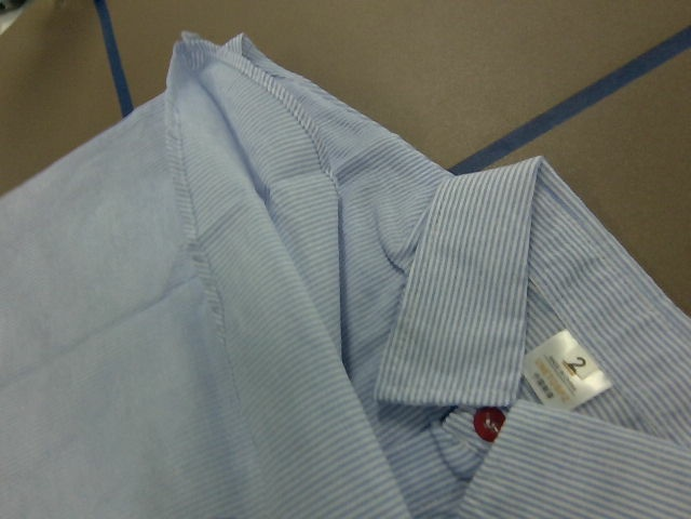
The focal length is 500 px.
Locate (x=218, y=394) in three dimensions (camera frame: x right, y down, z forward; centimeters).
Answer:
(-5.9, 6.3, 22.9)

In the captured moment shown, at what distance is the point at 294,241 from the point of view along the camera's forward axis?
0.768ft

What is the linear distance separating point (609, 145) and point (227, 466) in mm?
217

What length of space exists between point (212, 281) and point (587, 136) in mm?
188

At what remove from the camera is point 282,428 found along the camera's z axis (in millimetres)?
195

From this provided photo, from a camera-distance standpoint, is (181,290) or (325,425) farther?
(181,290)

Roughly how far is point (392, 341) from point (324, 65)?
179mm

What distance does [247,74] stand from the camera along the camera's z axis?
285mm

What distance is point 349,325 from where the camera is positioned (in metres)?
0.22

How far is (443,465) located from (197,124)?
0.715 feet

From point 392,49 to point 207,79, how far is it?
11.0 cm

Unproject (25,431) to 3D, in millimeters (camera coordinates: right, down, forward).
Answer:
(-166, 90, 257)

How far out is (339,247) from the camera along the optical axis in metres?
0.23

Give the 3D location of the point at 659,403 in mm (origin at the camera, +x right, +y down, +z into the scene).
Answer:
(106, 50, 169)

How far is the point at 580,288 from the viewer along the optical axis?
7.68 inches

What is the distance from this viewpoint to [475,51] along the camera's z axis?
0.27m

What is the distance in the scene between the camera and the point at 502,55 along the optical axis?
0.844ft

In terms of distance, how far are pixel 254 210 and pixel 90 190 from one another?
0.15 m

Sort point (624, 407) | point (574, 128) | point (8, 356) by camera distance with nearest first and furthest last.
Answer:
1. point (624, 407)
2. point (574, 128)
3. point (8, 356)

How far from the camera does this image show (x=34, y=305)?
11.62 inches

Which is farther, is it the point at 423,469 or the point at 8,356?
the point at 8,356

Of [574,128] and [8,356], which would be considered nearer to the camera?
[574,128]

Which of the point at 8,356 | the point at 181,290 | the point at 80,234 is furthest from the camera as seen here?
the point at 80,234
